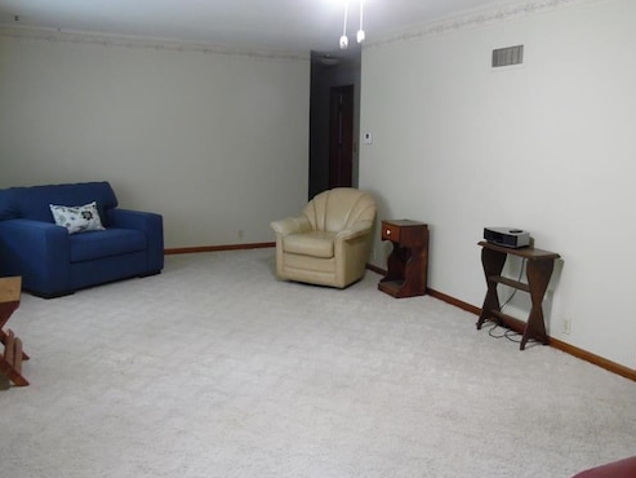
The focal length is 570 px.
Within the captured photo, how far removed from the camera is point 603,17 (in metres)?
3.30

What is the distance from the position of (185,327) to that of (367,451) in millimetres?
2025

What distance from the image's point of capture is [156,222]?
220 inches

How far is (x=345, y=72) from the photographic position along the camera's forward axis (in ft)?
26.4

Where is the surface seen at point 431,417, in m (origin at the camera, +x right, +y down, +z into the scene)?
(0.57, 0.89, 2.82)

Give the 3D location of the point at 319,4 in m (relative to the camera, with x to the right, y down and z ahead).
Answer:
(0.01, -1.76, 4.25)

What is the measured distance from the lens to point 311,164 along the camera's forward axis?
8.81 metres

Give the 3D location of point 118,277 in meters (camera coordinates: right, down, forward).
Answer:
(-1.82, 0.35, 5.30)

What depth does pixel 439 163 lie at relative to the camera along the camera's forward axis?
486 cm

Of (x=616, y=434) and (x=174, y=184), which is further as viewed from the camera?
(x=174, y=184)

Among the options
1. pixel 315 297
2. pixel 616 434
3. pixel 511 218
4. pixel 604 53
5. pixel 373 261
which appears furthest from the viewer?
pixel 373 261

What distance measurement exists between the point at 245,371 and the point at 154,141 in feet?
12.3

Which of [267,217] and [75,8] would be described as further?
[267,217]

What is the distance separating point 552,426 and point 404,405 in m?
0.73

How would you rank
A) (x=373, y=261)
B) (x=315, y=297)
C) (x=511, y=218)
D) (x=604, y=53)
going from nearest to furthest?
(x=604, y=53), (x=511, y=218), (x=315, y=297), (x=373, y=261)

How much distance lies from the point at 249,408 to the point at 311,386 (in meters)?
0.40

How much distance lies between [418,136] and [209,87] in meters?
2.66

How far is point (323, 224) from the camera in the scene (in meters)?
5.73

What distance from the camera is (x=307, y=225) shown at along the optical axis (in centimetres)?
568

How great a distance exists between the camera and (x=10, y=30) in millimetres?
5572

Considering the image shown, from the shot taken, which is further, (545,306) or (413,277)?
(413,277)

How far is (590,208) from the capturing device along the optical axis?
3464 millimetres

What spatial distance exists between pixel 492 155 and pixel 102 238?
3403 mm
